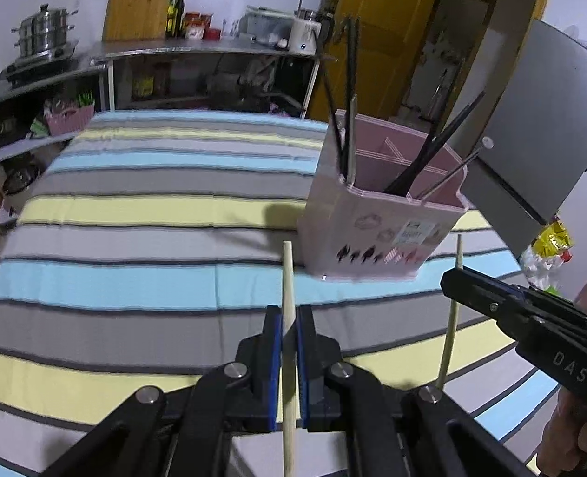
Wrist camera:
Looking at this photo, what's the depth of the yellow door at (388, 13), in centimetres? 130.2 cm.
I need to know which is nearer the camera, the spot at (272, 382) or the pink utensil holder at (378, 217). The spot at (272, 382).
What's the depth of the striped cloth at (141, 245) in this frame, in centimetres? 25.9 cm.
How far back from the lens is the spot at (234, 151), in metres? 0.417 m.
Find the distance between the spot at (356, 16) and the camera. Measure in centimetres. 124.2 cm.
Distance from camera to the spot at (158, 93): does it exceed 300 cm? No.
